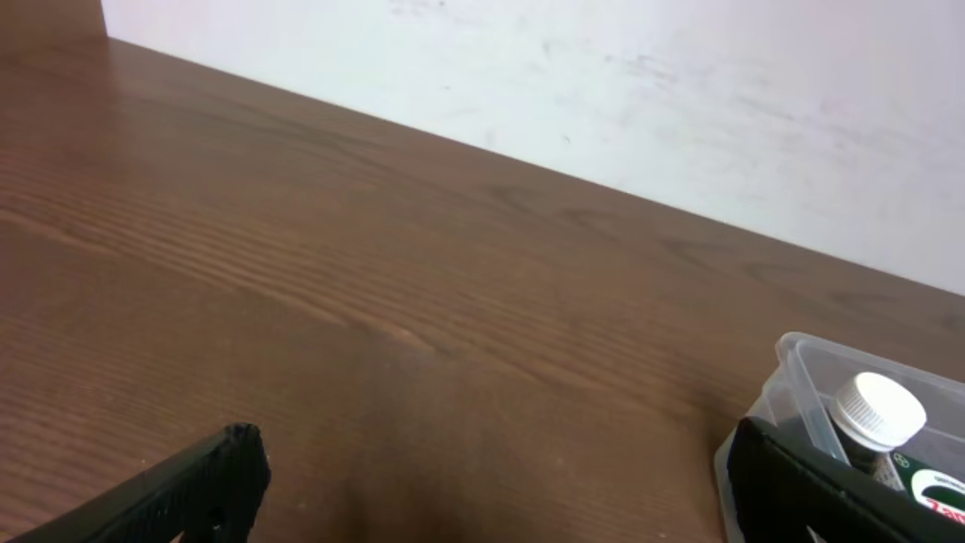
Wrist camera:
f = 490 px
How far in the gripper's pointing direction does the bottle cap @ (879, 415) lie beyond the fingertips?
9.1 cm
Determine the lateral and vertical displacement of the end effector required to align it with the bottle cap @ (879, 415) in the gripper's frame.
17.2 cm right / 7.6 cm down
